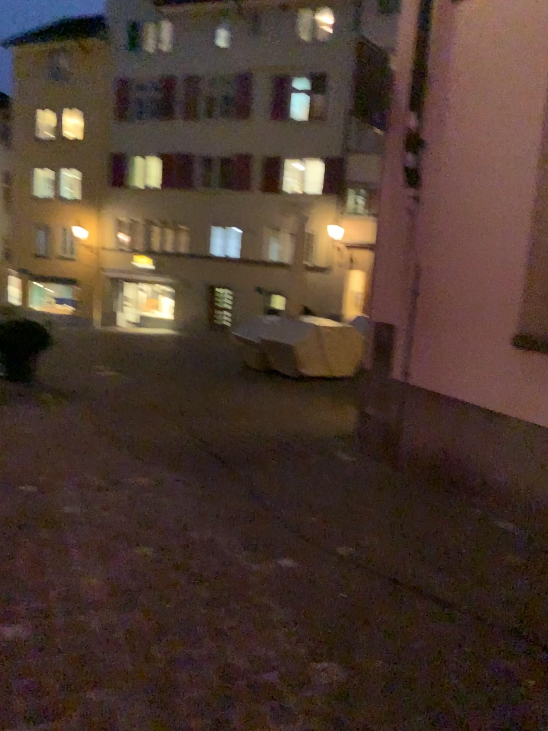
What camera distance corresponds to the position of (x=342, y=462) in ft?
14.9

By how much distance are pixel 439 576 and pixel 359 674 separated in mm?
862

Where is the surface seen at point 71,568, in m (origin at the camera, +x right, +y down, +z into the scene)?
(-0.89, 0.93, 2.69)

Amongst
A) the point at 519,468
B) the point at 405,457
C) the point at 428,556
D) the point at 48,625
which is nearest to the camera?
the point at 48,625

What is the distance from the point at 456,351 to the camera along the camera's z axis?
13.0 feet

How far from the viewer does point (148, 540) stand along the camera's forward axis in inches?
121

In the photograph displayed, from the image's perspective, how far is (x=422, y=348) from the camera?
428cm

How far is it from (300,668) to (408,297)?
115 inches

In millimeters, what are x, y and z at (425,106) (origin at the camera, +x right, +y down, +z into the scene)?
(1056, -1744, 4195)

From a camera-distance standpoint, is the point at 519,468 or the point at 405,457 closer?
the point at 519,468

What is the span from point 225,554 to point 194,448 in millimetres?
1859

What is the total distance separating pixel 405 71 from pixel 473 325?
1825mm

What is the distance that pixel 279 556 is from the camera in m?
2.95

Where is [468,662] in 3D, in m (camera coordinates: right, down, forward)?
(0.69, 1.07, 2.13)

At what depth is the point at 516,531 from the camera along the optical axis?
3.31 meters

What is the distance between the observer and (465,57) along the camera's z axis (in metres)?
3.92

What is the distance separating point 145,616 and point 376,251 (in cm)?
300

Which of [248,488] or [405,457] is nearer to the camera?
[248,488]

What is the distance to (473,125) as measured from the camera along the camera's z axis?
12.4 feet

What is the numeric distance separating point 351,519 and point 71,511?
1581 mm

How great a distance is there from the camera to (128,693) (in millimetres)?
1881

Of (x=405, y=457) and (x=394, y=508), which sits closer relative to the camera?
(x=394, y=508)

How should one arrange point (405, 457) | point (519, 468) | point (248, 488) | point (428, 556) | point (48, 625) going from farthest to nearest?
1. point (405, 457)
2. point (248, 488)
3. point (519, 468)
4. point (428, 556)
5. point (48, 625)
